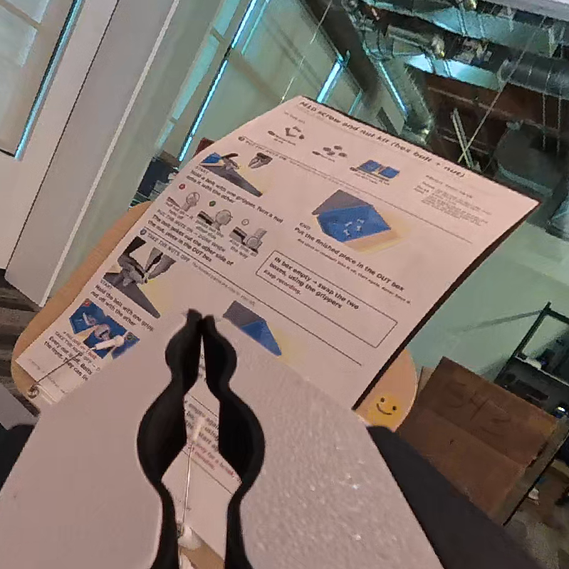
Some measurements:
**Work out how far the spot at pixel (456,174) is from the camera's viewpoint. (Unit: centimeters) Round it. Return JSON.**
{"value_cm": 59}

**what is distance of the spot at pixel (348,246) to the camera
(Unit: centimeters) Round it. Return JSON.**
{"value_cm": 51}

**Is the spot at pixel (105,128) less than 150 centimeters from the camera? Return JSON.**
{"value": false}

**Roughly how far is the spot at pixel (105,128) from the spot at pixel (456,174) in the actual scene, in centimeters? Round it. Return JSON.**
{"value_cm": 324}

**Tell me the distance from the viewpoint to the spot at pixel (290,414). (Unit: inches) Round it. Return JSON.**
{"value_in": 4}

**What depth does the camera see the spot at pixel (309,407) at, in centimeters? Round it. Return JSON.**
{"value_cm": 10}

